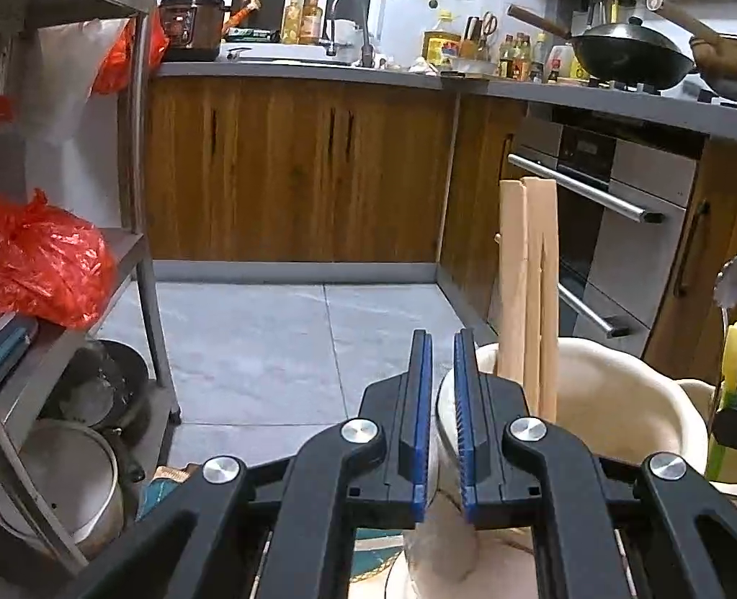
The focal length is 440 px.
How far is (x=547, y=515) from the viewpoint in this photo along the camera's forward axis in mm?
61

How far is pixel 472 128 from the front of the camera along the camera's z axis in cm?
130.3

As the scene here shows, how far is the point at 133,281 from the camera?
5.066ft

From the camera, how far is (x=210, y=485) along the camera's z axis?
72 mm

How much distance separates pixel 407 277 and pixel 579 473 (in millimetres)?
1637

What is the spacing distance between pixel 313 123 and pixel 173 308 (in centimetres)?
77.6

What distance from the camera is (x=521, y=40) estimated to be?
1499mm

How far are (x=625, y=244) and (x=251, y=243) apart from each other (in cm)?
122.8

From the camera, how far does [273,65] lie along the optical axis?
1256 mm

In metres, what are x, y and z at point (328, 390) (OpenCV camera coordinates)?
(-0.107, 0.239, 1.152)

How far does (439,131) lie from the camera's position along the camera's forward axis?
1.450m

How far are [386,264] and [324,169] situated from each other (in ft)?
1.410

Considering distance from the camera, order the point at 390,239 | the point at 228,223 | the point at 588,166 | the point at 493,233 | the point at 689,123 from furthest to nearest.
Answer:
the point at 390,239, the point at 228,223, the point at 493,233, the point at 588,166, the point at 689,123

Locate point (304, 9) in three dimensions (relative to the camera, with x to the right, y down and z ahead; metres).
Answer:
(-0.339, -1.280, 1.687)

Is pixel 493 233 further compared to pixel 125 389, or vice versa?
pixel 493 233

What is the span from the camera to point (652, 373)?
5.10 inches

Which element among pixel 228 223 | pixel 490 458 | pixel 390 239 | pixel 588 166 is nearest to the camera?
pixel 490 458

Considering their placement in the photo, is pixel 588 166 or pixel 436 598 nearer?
pixel 436 598

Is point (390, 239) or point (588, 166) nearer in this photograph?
point (588, 166)

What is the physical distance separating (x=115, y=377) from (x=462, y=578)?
0.912m

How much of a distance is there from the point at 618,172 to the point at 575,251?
0.196 meters

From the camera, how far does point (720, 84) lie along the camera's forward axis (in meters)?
0.579

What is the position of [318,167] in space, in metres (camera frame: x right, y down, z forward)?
(-0.178, -0.439, 1.451)
